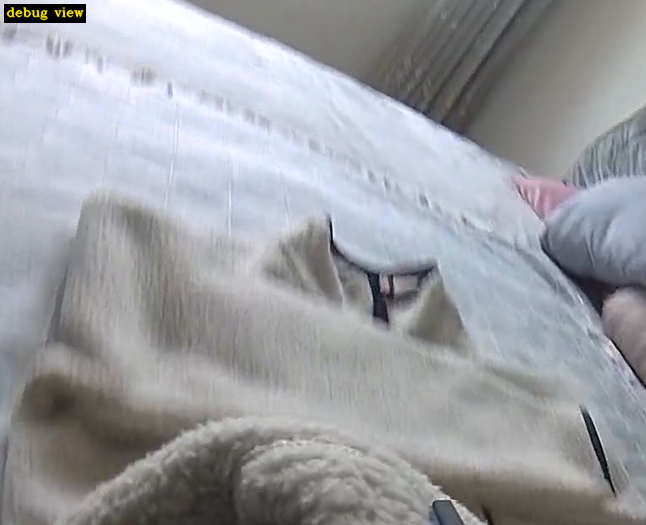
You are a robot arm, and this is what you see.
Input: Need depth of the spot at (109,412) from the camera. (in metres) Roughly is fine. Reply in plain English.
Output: 0.31 metres.
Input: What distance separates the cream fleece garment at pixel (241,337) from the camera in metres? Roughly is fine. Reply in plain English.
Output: About 0.41 metres.
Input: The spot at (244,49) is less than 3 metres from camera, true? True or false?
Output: true
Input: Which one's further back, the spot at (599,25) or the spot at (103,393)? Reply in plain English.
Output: The spot at (599,25), I'd say.
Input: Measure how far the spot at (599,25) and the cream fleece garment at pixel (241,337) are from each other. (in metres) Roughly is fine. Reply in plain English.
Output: Just about 2.39 metres.
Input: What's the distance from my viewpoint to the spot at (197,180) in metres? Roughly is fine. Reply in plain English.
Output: About 0.67 metres.
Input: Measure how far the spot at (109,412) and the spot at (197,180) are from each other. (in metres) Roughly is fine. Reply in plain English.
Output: My estimate is 0.40 metres.
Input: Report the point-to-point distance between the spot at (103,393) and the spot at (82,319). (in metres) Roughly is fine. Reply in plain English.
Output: approx 0.06 metres
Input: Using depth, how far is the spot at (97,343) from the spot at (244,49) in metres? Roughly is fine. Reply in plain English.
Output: I get 1.10 metres.
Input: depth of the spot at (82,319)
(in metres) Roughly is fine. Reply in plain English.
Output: Roughly 0.35 metres.
